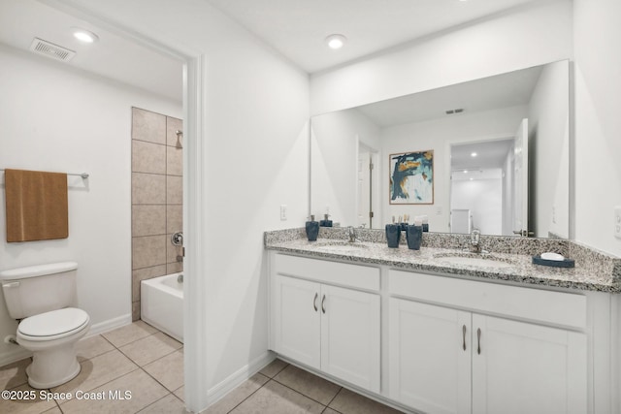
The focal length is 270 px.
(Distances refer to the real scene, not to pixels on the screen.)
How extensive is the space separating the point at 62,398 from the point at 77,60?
8.16 ft

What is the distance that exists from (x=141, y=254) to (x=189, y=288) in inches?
63.7

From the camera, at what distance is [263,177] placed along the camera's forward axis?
2.03 m

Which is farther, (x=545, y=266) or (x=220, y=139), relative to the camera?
(x=220, y=139)

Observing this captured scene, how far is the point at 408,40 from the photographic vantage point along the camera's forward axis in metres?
1.97

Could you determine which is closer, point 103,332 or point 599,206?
point 599,206

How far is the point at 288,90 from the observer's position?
2.26 m

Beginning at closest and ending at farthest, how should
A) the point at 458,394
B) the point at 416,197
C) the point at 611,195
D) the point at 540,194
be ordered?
the point at 611,195, the point at 458,394, the point at 540,194, the point at 416,197

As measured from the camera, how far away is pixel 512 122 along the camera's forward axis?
169 centimetres

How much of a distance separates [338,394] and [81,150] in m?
2.87

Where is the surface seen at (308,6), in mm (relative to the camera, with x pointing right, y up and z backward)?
(-15, 1225, -1650)

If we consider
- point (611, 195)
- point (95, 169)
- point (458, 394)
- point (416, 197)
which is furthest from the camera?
point (95, 169)

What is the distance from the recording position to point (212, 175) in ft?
5.45

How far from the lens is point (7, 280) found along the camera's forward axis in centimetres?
195

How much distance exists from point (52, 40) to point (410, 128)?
2.67 m

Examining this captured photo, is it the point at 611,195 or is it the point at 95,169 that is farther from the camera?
the point at 95,169

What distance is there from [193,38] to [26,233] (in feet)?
6.52

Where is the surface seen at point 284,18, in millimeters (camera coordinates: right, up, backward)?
(-168, 1230, -1768)

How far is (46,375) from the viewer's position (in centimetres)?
177

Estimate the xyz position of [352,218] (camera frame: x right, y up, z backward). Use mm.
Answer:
(361, -100, -2316)

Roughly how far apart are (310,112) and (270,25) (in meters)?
0.79

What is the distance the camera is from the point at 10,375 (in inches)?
74.0

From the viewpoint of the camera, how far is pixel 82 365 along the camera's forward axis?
202cm
